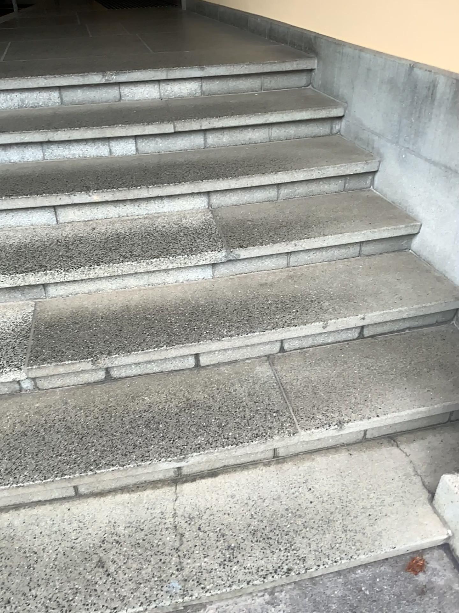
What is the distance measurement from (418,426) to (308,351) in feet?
1.43

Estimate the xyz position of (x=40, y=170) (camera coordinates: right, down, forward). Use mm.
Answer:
(-782, -540, 2109)

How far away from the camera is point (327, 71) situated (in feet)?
7.93

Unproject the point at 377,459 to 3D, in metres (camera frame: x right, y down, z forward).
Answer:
(0.47, 0.50, 1.60)

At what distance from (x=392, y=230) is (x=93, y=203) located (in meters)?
1.18

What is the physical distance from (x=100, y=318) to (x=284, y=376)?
67 centimetres

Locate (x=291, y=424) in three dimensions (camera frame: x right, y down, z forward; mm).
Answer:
(193, 378, 1548)

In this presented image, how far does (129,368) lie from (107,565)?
57 cm

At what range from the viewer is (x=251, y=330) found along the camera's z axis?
67.2 inches

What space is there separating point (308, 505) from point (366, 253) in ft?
3.42

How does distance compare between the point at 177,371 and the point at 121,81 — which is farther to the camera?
the point at 121,81

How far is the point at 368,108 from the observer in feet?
7.03

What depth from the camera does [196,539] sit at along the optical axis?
1.39 meters

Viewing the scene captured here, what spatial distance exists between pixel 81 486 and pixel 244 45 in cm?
253

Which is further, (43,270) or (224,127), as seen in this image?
(224,127)

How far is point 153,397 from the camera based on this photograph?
5.41 feet

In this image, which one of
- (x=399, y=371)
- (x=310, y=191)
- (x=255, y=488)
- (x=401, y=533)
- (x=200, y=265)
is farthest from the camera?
(x=310, y=191)

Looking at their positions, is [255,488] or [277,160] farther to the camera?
[277,160]

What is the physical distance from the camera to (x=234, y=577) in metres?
1.32

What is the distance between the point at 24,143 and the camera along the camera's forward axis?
2.16m

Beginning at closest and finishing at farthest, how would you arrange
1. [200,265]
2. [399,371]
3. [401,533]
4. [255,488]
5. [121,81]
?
[401,533] → [255,488] → [399,371] → [200,265] → [121,81]

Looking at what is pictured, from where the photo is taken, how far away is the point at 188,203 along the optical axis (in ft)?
6.85

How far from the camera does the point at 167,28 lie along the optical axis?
3.27m
